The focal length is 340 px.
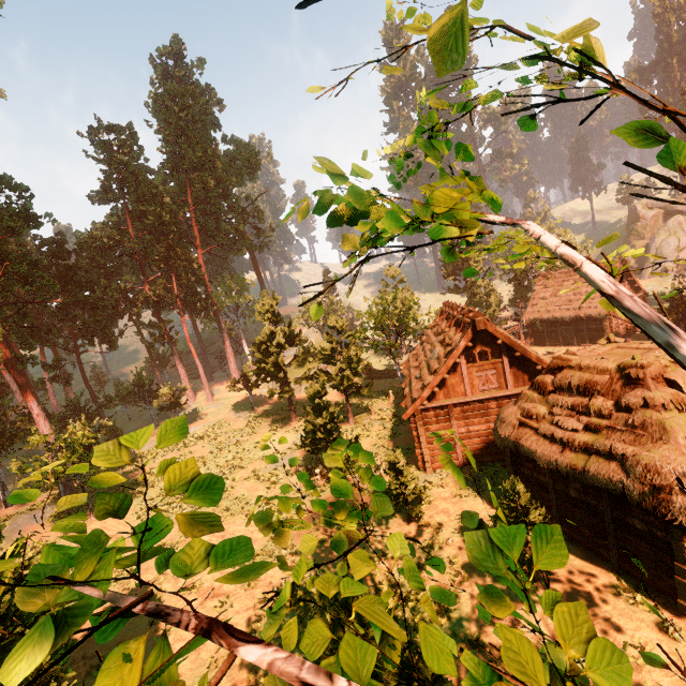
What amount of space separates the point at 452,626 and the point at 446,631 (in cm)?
27

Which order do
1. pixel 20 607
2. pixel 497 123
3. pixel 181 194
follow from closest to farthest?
pixel 20 607
pixel 181 194
pixel 497 123

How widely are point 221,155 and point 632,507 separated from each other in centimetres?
5604

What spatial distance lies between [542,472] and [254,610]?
12042 millimetres

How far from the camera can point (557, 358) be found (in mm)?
12945

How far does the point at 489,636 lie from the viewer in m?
10.2

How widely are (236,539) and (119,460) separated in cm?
95

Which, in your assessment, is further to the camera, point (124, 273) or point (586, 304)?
point (124, 273)

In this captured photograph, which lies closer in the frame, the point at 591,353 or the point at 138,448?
the point at 138,448

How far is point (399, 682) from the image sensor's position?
566cm

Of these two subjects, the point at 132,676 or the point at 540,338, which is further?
the point at 540,338

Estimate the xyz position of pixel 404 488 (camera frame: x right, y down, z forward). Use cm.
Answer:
(274, 646, 1525)

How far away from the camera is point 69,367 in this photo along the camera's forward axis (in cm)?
7450

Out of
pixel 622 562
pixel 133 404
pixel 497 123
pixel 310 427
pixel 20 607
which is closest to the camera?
pixel 20 607

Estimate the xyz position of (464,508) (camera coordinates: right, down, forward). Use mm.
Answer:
(5559, 7567, 15672)

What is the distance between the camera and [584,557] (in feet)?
39.0

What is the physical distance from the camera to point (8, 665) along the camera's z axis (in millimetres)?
1373

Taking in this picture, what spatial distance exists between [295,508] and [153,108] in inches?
2694

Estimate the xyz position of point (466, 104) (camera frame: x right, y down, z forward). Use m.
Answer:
(1.32, -2.55, 3.66)

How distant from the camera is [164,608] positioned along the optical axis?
4.92 feet

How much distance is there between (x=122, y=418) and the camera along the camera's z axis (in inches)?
1933

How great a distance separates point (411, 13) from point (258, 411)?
37601 millimetres

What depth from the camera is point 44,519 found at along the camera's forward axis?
21.5 metres
